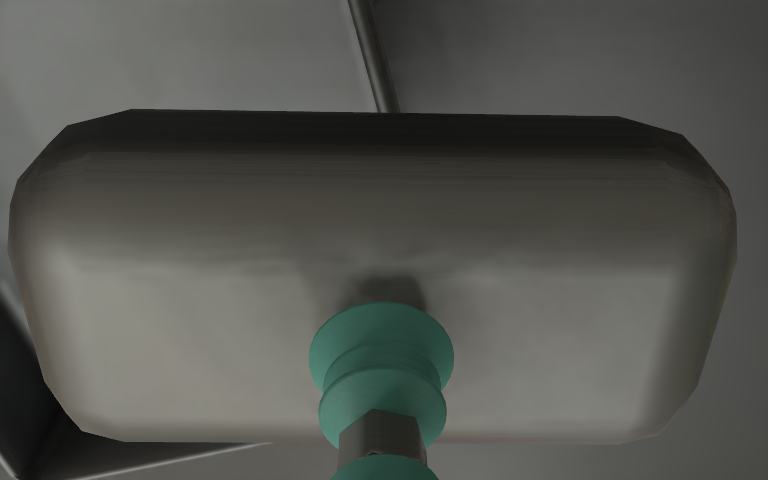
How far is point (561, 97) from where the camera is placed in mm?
257

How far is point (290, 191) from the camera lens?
115 millimetres

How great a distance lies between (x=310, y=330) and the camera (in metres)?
0.121

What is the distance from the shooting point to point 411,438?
10.2cm

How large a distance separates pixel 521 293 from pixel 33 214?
79 mm

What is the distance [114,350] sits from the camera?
0.122 meters

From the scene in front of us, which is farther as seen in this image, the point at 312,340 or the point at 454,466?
the point at 454,466

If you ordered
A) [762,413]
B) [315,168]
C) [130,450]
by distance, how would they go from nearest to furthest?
1. [315,168]
2. [130,450]
3. [762,413]

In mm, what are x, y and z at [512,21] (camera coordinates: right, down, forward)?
(43, -74, 244)

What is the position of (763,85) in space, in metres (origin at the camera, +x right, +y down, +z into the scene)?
(0.135, -0.055, 0.256)

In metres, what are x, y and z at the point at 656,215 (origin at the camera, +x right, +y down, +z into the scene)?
(0.043, -0.004, 0.115)

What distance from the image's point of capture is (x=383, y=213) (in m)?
0.114

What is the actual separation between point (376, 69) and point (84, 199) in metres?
0.106

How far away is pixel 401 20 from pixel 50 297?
0.530 feet

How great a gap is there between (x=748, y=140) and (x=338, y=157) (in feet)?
0.679

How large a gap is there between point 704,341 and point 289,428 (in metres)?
0.077

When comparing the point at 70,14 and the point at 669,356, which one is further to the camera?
the point at 70,14

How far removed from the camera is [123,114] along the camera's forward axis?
0.129 meters

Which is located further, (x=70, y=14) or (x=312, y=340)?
(x=70, y=14)

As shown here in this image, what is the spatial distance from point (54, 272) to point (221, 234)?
0.092 ft

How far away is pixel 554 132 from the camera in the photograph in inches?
4.94

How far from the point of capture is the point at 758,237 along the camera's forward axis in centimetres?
28.8

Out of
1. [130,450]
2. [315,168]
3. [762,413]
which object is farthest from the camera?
[762,413]
